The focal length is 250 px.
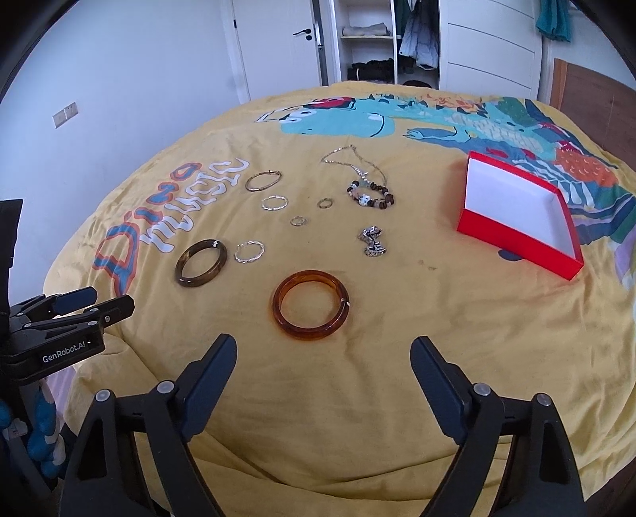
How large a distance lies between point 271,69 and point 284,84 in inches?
8.19

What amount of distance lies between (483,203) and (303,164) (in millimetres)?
327

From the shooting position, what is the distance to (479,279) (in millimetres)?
236

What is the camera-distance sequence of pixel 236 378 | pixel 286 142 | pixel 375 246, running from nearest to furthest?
pixel 236 378 < pixel 375 246 < pixel 286 142

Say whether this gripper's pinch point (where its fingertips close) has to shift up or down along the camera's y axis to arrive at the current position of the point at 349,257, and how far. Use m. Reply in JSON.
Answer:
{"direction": "up", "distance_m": 0.053}

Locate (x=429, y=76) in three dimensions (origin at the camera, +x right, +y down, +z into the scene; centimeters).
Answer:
(84.2, -154.4, 134.6)

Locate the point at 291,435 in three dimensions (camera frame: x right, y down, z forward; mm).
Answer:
(-26, 132, 165)

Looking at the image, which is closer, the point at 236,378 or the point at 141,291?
the point at 236,378

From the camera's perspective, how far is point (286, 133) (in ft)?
1.842

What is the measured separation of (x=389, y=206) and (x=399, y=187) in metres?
0.055

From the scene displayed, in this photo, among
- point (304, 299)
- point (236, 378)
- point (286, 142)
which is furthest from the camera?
point (286, 142)

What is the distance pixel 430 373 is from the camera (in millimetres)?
85

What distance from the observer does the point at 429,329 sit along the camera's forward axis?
21.0 centimetres

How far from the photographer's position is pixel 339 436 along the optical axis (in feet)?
0.531

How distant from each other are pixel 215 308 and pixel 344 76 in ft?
5.715

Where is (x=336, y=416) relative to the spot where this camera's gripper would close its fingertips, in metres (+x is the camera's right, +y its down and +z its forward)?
(0.010, 0.080, 0.042)

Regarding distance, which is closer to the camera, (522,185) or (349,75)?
(522,185)

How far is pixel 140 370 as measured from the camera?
0.191m

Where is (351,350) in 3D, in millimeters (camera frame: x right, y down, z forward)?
(24, 69, 207)

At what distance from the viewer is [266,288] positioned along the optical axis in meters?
0.258

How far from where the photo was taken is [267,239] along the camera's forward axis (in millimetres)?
308

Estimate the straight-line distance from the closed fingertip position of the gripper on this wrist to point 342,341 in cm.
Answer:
9.0

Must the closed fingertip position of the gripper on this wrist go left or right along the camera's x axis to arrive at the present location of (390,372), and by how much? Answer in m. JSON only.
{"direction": "right", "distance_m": 0.056}

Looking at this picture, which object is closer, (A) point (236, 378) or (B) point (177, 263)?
(A) point (236, 378)

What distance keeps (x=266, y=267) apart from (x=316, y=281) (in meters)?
0.062

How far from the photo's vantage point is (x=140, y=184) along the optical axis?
0.533 metres
